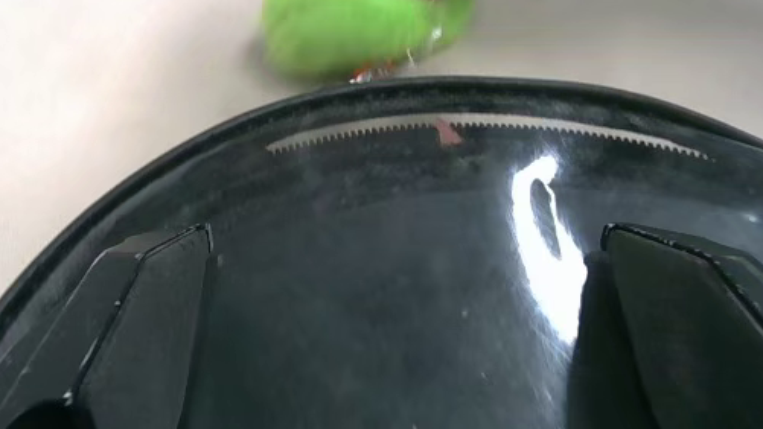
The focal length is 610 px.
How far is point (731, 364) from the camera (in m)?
0.07
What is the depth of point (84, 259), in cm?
10.7
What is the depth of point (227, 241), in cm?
11.0
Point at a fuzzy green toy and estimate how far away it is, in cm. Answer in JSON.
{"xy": [334, 22], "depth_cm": 14.6}
